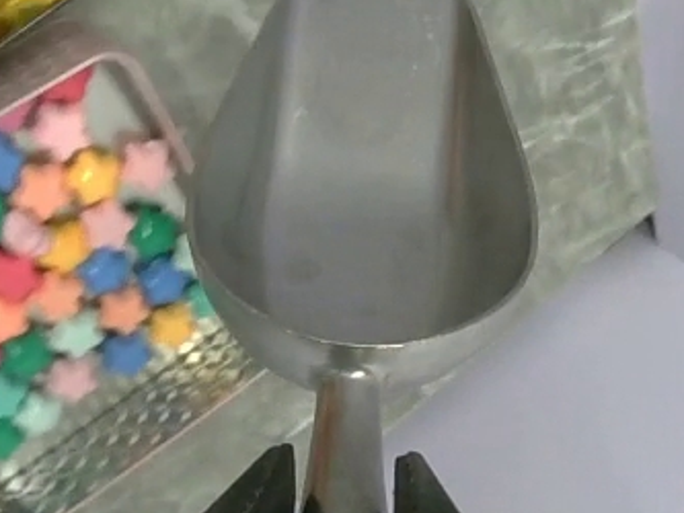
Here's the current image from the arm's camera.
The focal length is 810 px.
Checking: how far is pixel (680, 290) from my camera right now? Pixel (680, 290) sits about 0.563 m away.
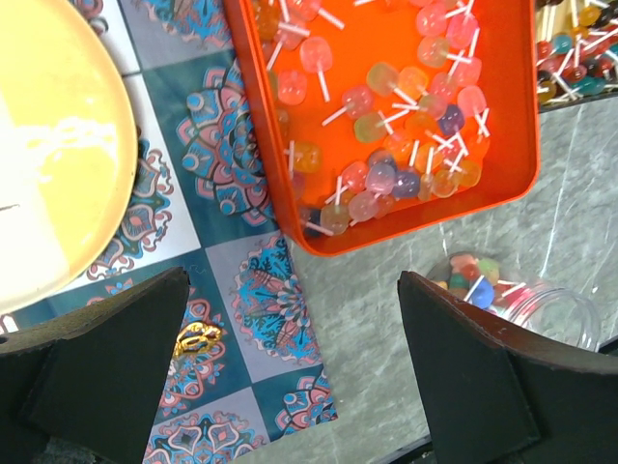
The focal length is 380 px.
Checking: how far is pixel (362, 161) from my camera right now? Pixel (362, 161) sits about 0.279 m away.
